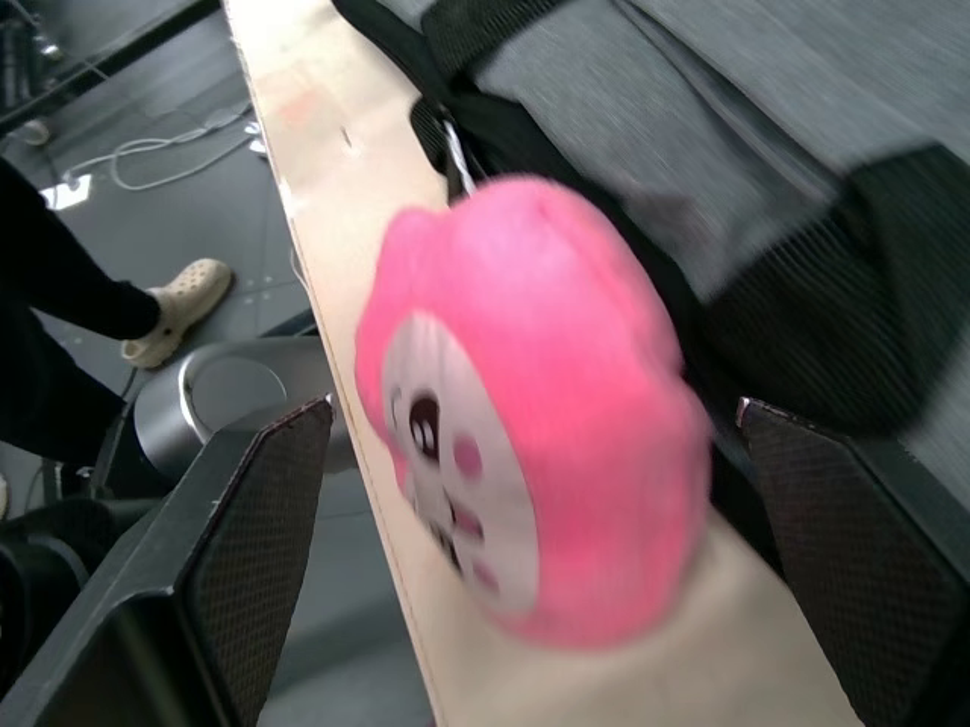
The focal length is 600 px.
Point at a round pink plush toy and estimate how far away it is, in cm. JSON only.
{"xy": [537, 415], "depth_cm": 9.7}
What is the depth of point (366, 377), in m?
0.123
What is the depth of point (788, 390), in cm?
10.5
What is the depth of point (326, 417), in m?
0.099
